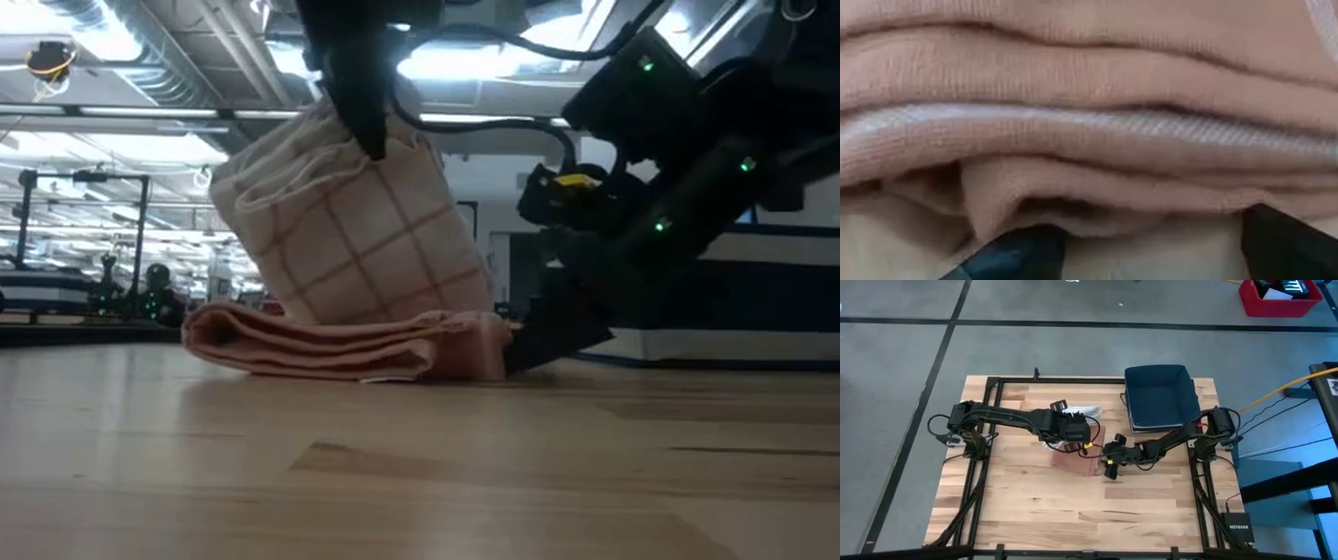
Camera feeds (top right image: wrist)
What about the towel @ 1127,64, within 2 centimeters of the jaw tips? No
